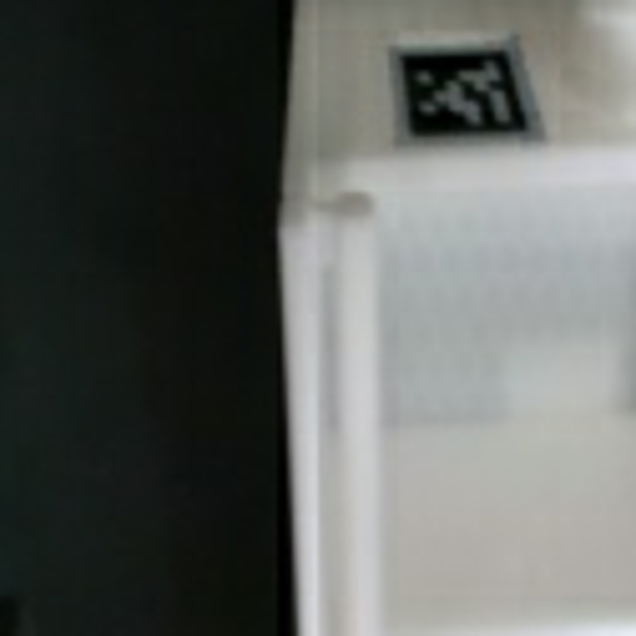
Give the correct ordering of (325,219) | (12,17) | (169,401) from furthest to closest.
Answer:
(169,401), (12,17), (325,219)

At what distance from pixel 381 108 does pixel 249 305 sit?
0.199 ft

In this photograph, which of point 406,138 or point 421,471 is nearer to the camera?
point 406,138

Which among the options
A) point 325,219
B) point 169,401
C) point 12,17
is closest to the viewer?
point 325,219

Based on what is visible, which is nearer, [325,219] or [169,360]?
[325,219]

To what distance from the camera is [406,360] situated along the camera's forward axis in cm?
18.7

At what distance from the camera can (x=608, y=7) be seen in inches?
4.87

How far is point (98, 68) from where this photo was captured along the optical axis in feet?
0.551

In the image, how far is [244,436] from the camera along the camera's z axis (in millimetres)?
196

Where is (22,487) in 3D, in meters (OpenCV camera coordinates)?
(-0.070, 0.022, 0.201)

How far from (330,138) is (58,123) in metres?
0.072

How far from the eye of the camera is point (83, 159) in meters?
0.174

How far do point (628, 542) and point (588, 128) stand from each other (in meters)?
0.068

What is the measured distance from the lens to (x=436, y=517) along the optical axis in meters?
0.178

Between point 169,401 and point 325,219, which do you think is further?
point 169,401

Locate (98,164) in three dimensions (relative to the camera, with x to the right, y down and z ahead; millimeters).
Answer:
(-46, -18, 174)

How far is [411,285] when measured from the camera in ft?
0.593

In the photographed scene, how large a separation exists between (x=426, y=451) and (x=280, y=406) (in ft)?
0.116

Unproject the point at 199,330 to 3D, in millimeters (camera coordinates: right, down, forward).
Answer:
(-27, 2, 187)

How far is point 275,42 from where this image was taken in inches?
6.49

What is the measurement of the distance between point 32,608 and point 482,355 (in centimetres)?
11.9

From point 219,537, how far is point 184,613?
17 mm

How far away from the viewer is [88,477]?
0.200 metres
